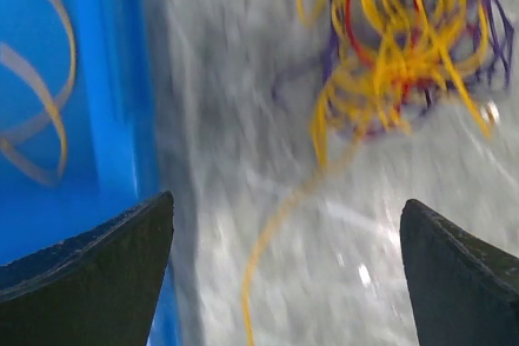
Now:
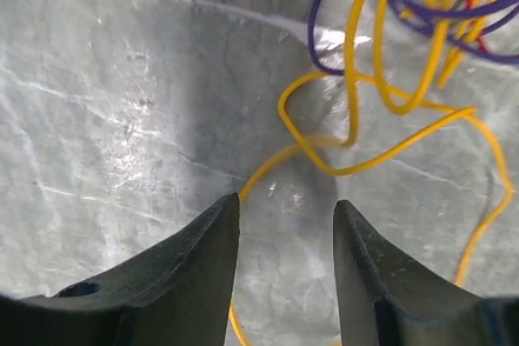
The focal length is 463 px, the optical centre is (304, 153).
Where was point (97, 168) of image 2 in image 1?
out of view
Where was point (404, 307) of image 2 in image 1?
on the gripper
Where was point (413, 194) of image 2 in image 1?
out of view
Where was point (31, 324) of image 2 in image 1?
on the gripper
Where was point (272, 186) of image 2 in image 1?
out of view
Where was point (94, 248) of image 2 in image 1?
out of view
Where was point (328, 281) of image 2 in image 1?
out of view
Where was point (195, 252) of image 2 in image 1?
on the gripper
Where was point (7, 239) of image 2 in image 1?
out of view
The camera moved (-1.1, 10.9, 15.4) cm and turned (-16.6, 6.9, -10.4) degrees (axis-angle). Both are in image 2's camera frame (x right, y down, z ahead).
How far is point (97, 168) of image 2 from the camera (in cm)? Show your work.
Same point in image 1: out of view, so can't triangulate
Estimated depth ≈ 14.4 cm
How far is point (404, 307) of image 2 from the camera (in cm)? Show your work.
Same point in image 1: it moves with the camera, so can't triangulate
Estimated depth ≈ 6.6 cm
